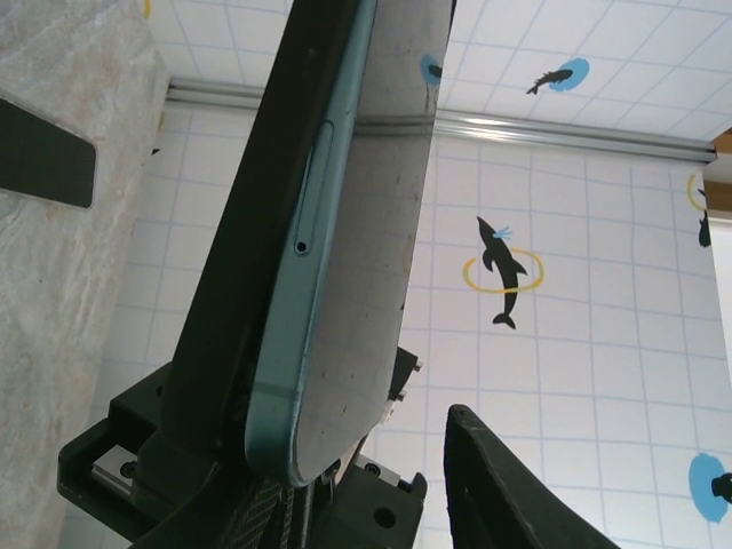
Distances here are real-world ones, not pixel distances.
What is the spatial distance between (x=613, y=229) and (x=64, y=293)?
2.661 feet

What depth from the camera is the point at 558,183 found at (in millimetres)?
782

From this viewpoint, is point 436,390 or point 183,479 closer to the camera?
point 183,479

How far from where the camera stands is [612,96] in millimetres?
707

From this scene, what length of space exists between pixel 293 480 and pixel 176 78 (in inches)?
31.74

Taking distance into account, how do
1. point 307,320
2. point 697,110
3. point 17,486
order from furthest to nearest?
point 697,110
point 17,486
point 307,320

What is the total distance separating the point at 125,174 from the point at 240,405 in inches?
23.87

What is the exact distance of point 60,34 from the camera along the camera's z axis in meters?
0.422

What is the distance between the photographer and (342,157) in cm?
6.7

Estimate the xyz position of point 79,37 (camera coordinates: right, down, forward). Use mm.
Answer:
(-292, -245, 453)

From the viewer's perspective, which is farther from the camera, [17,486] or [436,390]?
[436,390]

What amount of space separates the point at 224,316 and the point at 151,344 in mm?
655

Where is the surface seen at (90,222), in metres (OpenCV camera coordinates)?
(-0.312, -0.062, 0.506)

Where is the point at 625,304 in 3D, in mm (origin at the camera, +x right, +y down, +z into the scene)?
(430, 46, 735)

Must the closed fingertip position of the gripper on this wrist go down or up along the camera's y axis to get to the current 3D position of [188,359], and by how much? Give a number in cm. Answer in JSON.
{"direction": "up", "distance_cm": 2.1}

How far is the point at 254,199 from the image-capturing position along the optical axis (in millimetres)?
64

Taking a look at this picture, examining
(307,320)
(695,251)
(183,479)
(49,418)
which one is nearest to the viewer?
(307,320)

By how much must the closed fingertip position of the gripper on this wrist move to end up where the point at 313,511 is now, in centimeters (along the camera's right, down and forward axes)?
(-1.5, 2.8, 2.0)

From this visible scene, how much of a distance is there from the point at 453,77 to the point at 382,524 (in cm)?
69.0

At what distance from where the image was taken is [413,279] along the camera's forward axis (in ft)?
2.335

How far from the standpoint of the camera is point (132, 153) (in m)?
0.591

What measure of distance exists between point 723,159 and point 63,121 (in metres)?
1.385

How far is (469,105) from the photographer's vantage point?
751 millimetres

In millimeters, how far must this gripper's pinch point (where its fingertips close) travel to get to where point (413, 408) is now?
591

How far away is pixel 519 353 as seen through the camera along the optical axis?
2.287ft

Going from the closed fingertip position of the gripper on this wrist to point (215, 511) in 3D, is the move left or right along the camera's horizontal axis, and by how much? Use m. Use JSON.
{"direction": "left", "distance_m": 0.020}

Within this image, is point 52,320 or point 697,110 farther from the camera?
point 697,110
